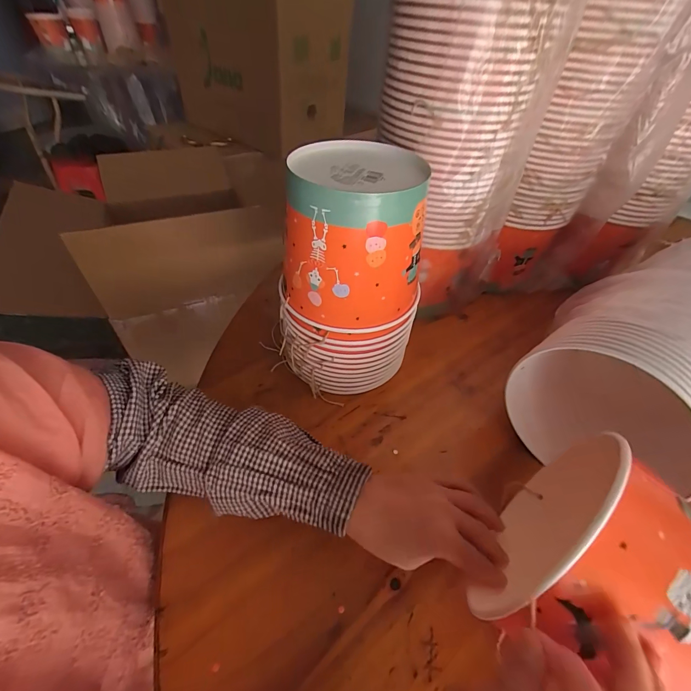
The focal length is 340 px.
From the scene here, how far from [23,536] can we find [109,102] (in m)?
1.88

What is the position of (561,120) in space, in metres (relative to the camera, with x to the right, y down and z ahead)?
(0.241, -0.251, 0.381)

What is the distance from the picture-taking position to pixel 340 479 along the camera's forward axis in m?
0.28

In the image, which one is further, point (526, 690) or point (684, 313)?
point (684, 313)

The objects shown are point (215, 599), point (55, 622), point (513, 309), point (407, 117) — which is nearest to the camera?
point (55, 622)

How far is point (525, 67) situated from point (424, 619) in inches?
19.03

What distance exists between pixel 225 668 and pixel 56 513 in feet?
0.54

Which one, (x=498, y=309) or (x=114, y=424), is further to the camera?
(x=498, y=309)

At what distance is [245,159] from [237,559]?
4.208 feet

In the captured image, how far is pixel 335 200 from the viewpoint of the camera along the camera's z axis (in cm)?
26.5

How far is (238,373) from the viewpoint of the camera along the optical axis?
0.44 meters

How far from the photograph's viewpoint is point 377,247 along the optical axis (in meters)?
0.29

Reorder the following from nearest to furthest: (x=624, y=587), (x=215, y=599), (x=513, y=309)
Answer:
(x=624, y=587), (x=215, y=599), (x=513, y=309)

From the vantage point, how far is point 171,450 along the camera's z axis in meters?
0.30

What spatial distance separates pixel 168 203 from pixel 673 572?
1346mm

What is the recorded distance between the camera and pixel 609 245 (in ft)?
1.74

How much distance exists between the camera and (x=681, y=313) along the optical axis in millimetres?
303

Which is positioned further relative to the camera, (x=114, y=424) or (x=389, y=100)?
(x=389, y=100)

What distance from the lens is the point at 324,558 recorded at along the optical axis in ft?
0.99

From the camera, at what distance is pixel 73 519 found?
0.773 feet

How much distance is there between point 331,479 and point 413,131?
0.35m

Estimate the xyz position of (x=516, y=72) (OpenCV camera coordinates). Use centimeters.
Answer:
(15.2, -24.4, 30.5)

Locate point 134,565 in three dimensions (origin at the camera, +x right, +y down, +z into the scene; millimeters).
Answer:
(-172, 179, 278)
